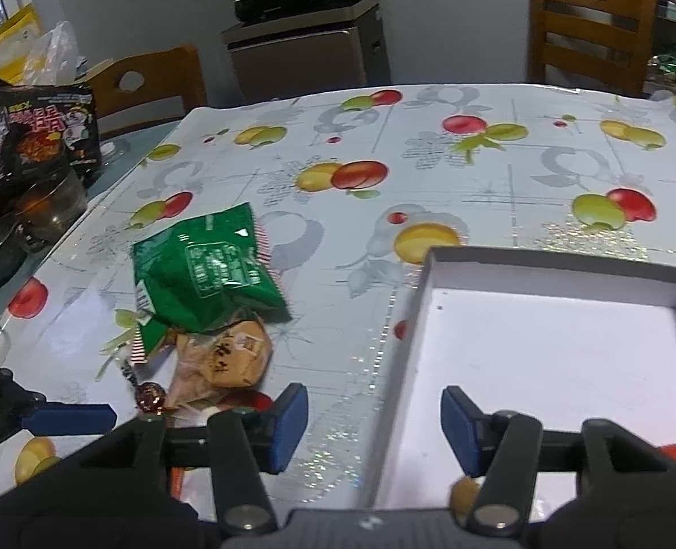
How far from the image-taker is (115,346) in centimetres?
34.0

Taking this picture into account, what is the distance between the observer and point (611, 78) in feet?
3.222

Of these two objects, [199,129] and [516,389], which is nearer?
[516,389]

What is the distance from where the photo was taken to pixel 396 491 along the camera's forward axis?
20.5 cm

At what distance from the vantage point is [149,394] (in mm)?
271

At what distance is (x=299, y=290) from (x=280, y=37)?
3.397 feet

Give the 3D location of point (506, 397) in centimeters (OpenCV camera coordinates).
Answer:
(10.0, 7.3, 22.9)

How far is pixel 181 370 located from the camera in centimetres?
27.4

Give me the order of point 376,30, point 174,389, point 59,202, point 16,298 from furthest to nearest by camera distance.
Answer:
1. point 376,30
2. point 59,202
3. point 16,298
4. point 174,389

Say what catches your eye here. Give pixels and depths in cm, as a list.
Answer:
- tan nut packet (226,362): 26.0 cm
- green bag (209,276): 29.4 cm
- black noodle bag (44,134): 51.4 cm
- dark appliance cabinet (305,26): 104.7 cm

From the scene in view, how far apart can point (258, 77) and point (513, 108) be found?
903 millimetres

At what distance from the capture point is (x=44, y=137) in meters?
0.516

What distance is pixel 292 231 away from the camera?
0.400 meters

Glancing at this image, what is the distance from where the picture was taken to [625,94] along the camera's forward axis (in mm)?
964

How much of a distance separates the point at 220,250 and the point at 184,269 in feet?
0.100

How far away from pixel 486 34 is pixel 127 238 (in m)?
1.336

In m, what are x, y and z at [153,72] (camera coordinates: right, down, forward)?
(-0.389, -0.419, 0.745)

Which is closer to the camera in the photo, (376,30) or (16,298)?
(16,298)
